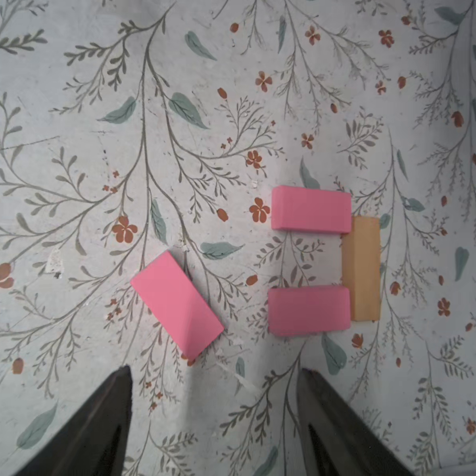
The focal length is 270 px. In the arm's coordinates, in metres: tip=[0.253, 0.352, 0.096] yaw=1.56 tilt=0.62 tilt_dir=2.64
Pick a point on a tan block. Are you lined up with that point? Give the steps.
Tan block: pixel (360, 268)
Going straight down, the gripper lands at: (182, 329)
Offset right in the picture ≈ 0.137 m
Offset up in the picture ≈ 0.034 m
Picture right, in the arm's axes = (cos(yaw), sin(yaw)) = (cos(1.56), sin(1.56)) = (0.011, 1.000)
Picture up, in the arm's axes = (-sin(yaw), cos(yaw)) = (-1.000, 0.011)
Move = offset right × picture right + offset up × picture up = 0.137 × (0.011, 1.000) + 0.034 × (-1.000, 0.011) = (-0.032, 0.137) m
Goal = tip + move = (0.253, 0.352) + (-0.032, 0.137) = (0.221, 0.489) m
Distance to move = √((-0.032)² + 0.137²) = 0.141 m
Lined up (within 0.02 m)? 0.141 ≥ 0.02, so no
